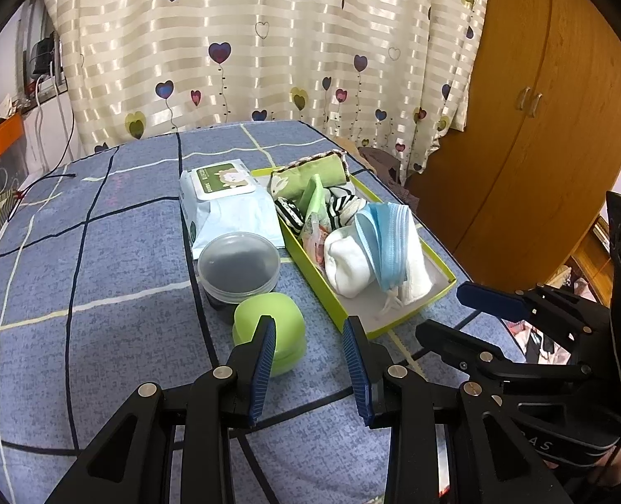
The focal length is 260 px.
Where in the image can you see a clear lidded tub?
[237, 266]

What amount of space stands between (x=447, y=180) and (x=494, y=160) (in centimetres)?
24.9

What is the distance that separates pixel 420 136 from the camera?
0.887 m

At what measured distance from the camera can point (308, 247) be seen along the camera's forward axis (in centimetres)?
26.2

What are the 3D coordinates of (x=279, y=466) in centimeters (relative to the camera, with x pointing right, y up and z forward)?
(-2.3, -16.3, 14.2)

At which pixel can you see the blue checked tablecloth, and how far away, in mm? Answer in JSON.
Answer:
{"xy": [101, 270], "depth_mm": 231}

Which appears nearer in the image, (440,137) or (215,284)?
(215,284)

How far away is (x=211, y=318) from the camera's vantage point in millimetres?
226

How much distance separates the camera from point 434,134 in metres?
0.852

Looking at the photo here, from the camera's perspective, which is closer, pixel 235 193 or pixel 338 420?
pixel 338 420

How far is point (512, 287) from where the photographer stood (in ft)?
2.579

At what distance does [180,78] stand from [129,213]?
1.348 feet

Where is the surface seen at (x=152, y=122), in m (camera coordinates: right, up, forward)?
(-0.388, 0.324, 0.484)

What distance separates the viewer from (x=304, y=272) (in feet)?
0.881

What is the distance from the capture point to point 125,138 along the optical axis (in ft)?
1.572

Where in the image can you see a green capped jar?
(278, 318)

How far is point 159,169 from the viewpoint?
0.395 m

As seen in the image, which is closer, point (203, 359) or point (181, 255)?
point (203, 359)

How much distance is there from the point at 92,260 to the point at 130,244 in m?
0.060

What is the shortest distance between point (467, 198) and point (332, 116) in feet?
2.068
